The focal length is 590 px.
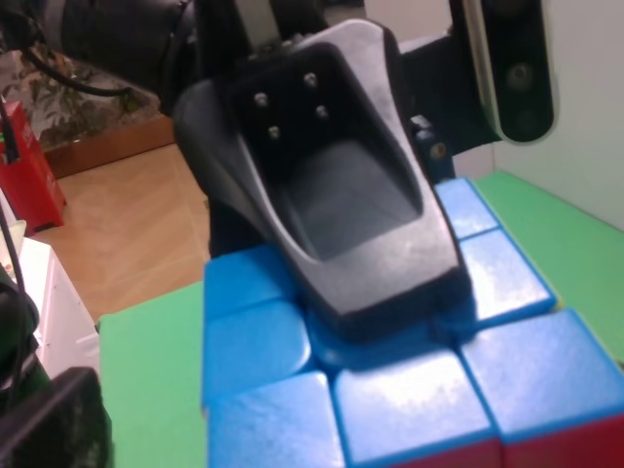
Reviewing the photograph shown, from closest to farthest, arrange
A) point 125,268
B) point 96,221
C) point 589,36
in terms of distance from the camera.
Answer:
1. point 589,36
2. point 125,268
3. point 96,221

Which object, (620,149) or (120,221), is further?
(120,221)

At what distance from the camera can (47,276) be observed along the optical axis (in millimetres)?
1449

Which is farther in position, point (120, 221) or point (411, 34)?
point (120, 221)

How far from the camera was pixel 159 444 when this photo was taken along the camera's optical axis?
52.6cm

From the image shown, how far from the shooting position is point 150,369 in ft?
2.018

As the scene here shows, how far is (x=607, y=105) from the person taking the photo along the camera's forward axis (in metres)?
0.577

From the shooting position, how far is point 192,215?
85.72 inches

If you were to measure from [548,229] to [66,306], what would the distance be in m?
1.213

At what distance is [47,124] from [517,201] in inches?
104.94

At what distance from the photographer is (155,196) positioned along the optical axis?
2430 millimetres

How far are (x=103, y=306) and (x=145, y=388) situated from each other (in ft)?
4.189

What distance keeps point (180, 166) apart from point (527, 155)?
6.978ft

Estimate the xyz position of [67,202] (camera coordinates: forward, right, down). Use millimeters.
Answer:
(2538, -1038, -153)

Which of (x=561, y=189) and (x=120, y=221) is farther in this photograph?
(x=120, y=221)

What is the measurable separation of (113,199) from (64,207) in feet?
0.762

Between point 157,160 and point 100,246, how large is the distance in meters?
0.760

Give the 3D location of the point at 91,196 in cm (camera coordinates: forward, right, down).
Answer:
(260.2, -96.3, -18.3)

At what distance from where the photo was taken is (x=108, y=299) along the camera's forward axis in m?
1.810

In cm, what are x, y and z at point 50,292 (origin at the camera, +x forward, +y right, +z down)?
(139.1, -61.0, 12.9)

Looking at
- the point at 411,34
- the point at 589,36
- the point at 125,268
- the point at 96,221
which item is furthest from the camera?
the point at 96,221

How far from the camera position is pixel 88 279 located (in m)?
1.954

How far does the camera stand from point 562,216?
668 mm
